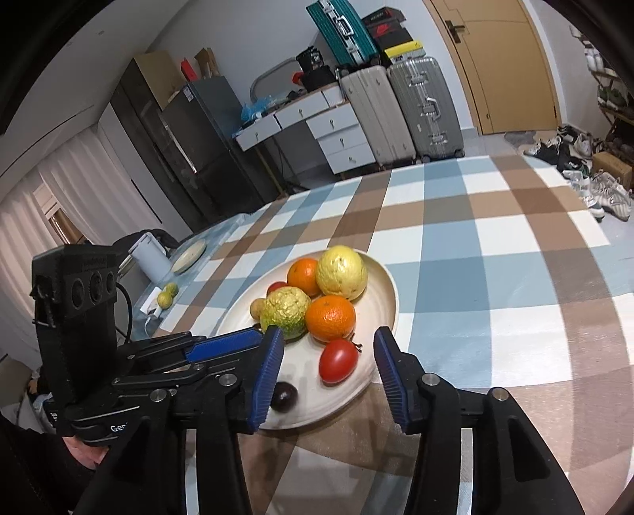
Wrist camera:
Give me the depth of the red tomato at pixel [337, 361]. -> About 6.3 in from the camera.
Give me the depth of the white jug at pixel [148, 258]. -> About 36.6 in from the camera.
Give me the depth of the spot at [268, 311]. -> About 8.2 in from the camera.
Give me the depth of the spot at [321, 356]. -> About 6.7 in from the camera.
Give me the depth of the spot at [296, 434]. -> About 6.2 in from the camera.
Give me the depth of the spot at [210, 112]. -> About 60.3 in from the camera.
